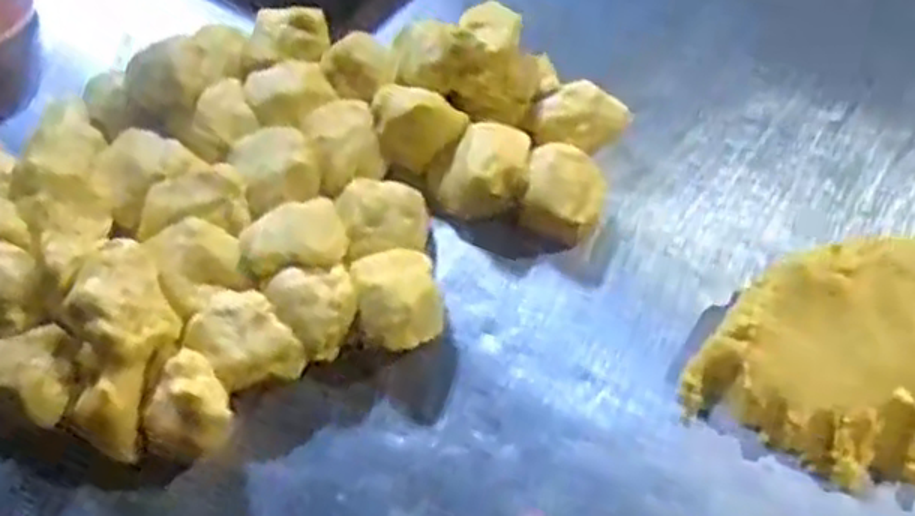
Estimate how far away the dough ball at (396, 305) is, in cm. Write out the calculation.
Edge pixels: (396, 248), (396, 351)
True size ≈ 5.7 cm
Size in pixels = 351 − 248 = 103 px
Focal length ≈ 940 px
Distance = focal length × true size / size in pixels = 940 × 5.7 / 103 = 52.0 cm
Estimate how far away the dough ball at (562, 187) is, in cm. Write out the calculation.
Edge pixels: (573, 145), (553, 238)
True size ≈ 5.7 cm
Size in pixels = √((573 − 553)² + (238 − 145)²) = 95 px
Distance = focal length × true size / size in pixels = 940 × 5.7 / 95 = 56.4 cm
